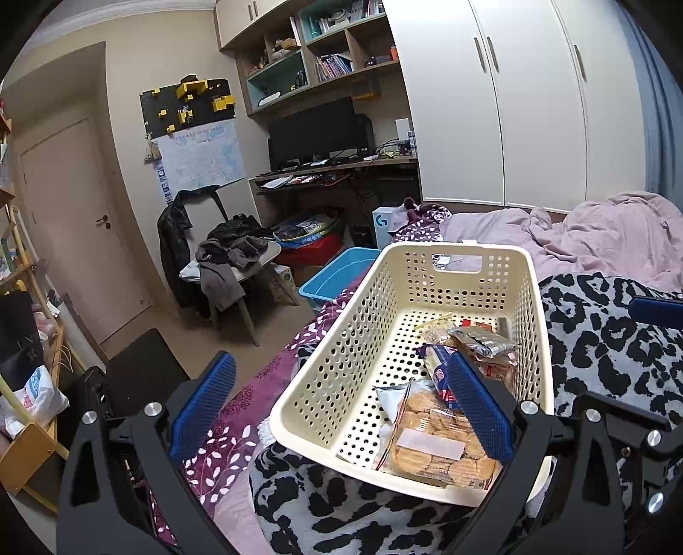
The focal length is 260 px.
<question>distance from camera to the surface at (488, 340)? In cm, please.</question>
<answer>23.8</answer>
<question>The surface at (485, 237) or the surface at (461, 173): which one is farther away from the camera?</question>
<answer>surface at (461, 173)</answer>
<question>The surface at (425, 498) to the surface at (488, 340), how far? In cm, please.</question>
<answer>18.5</answer>
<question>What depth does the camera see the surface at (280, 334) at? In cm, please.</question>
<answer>149.2</answer>
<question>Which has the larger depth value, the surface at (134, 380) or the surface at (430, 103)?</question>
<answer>surface at (430, 103)</answer>
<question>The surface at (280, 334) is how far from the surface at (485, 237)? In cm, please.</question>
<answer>118.8</answer>
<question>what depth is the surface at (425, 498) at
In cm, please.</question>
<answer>9.9</answer>
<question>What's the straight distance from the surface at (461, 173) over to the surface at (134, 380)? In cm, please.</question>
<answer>163.8</answer>
